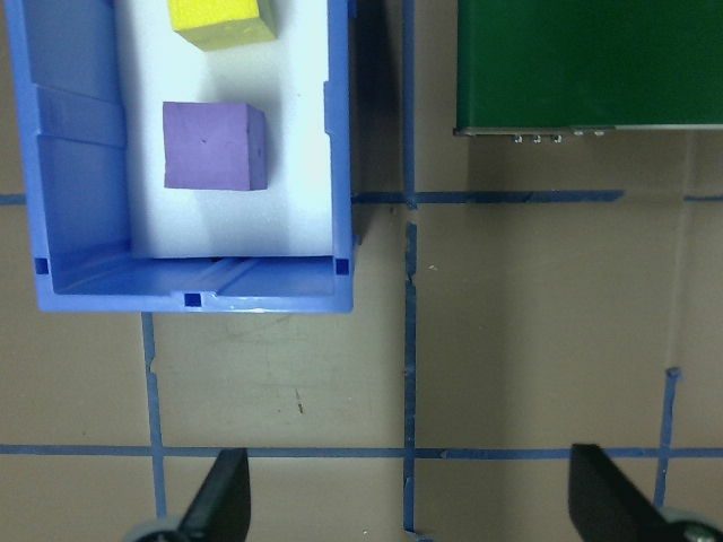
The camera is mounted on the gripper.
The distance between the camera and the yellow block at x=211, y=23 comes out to 13.6 inches.
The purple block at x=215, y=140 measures 2.9 inches across.
